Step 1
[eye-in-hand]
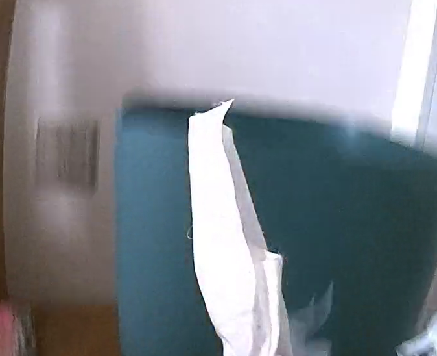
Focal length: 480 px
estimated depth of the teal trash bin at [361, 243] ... 26.2 cm
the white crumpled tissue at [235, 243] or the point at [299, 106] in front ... The white crumpled tissue at [235, 243]
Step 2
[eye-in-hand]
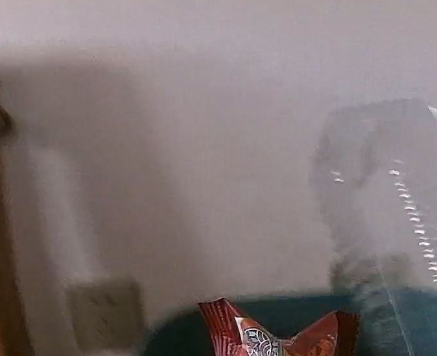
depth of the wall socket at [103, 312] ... 47.7 cm
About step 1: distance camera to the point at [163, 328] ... 27.0 cm
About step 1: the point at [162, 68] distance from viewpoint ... 59.0 cm
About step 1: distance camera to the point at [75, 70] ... 57.0 cm
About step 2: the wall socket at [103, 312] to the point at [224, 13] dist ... 31.8 cm
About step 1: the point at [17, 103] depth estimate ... 56.4 cm
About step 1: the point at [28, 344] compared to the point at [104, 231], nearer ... The point at [28, 344]
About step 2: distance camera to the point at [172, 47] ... 43.4 cm
